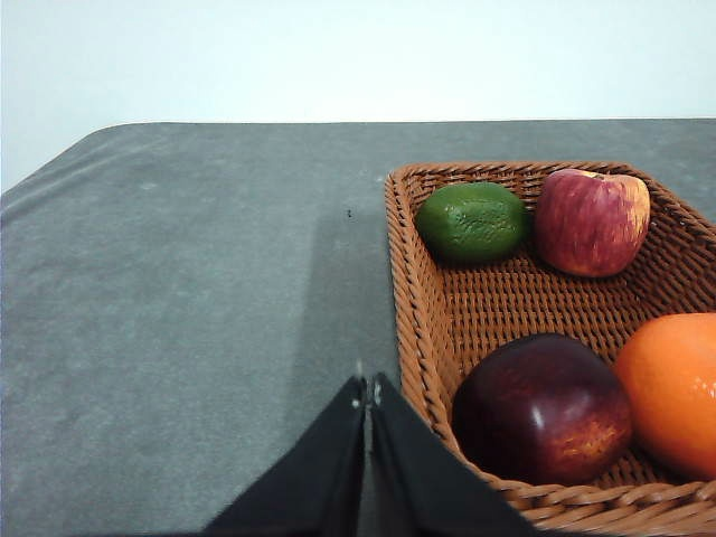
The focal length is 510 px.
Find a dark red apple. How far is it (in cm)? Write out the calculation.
Pixel: (543, 410)
Edges: (452, 409), (629, 409)
Apparent span = 629 - 452 = 177 px
Actual span ≈ 6.8 cm
Depth = focal length × actual span / apparent span = 510 × 6.8 / 177 = 19.6 cm
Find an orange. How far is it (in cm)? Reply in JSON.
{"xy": [671, 391], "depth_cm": 20.3}
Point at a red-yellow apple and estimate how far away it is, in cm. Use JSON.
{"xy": [590, 222], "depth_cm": 32.0}
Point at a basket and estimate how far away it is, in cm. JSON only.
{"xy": [423, 326], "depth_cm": 22.8}
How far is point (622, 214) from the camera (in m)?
0.32
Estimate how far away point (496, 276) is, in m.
0.36
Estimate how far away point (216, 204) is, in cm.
49.3
